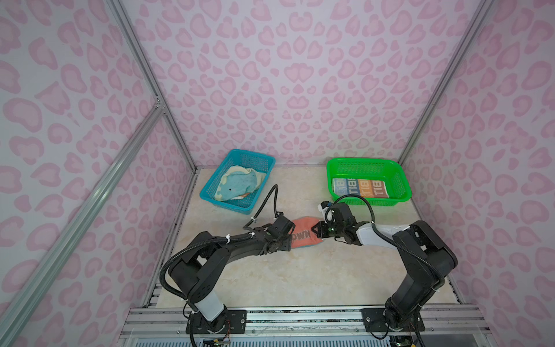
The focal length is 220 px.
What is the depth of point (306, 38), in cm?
79.9
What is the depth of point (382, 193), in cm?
107.1
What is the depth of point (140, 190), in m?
0.838
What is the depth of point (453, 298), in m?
0.800
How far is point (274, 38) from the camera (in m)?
0.797
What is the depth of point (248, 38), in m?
0.797
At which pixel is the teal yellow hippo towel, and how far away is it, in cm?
(239, 181), 109.4 cm
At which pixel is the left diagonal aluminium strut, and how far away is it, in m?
(90, 209), 0.583 m
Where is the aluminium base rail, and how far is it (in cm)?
(294, 328), 73.8 cm
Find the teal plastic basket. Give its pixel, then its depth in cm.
(264, 164), 115.6 cm
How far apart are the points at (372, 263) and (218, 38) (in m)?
1.051
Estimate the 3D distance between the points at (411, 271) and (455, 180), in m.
0.602
